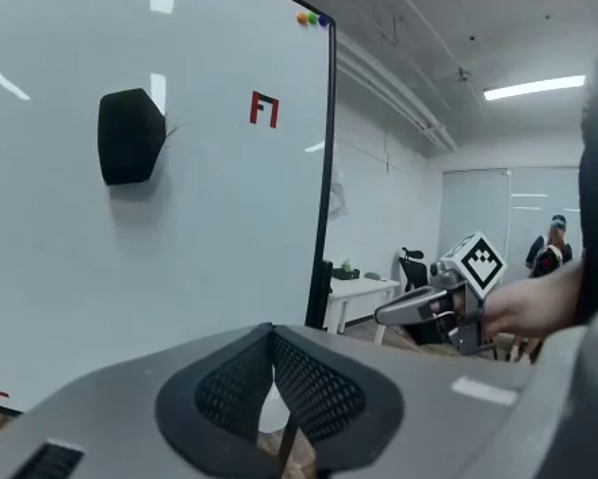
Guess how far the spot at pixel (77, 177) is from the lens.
Approximately 15.6 centimeters.
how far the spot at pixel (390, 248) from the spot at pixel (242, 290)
Roughly 297.1 centimeters.
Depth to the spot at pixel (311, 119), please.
That's 34.7 centimeters.
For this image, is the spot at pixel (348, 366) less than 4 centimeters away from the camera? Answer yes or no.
no
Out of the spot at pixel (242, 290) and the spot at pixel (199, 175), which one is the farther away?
The spot at pixel (242, 290), it's more distant.
